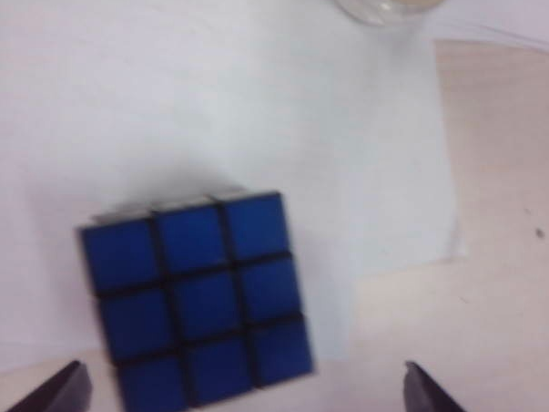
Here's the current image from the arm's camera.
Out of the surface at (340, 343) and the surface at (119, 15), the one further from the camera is the surface at (340, 343).
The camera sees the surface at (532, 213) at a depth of 21.7 centimeters.
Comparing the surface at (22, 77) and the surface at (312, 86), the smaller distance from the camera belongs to the surface at (22, 77).
